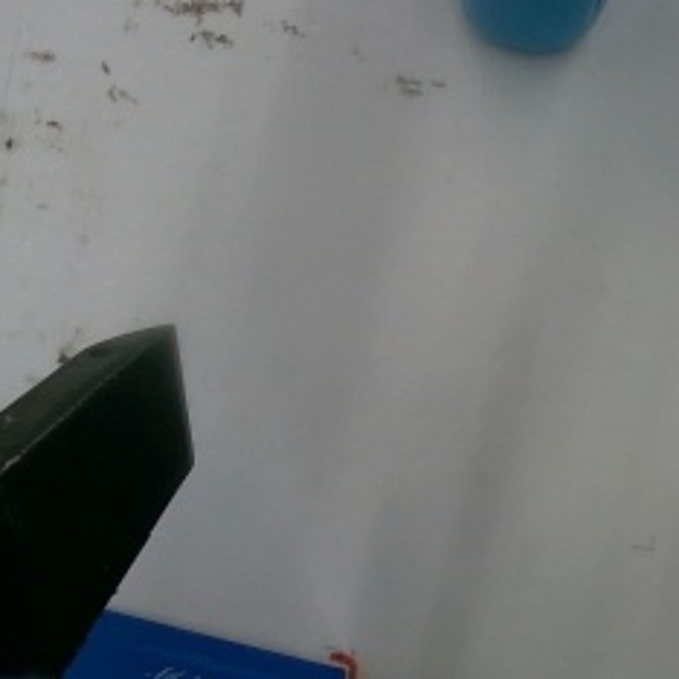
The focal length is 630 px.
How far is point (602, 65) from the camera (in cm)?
20.3
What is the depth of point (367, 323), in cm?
20.4
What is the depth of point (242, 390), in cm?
20.6
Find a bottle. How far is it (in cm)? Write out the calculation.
Pixel: (532, 18)
Edge pixels: (468, 17), (593, 17)
Apparent size = 593 - 468 = 125 px
True size ~ 3.7 cm
Distance = focal length * true size / apparent size = 630 * 3.7 / 125 = 18.6 cm
